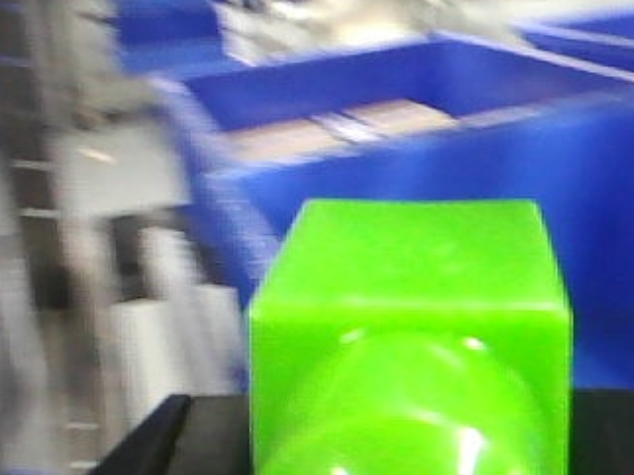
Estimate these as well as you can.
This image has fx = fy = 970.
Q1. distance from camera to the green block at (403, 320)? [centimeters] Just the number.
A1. 9.5

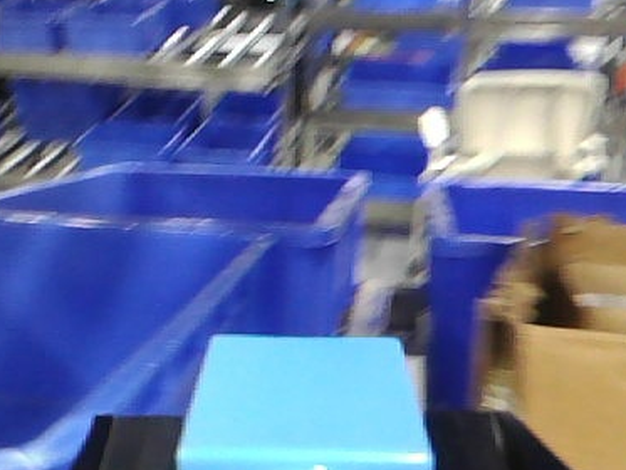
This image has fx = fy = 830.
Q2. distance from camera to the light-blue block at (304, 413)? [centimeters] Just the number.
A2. 10.1

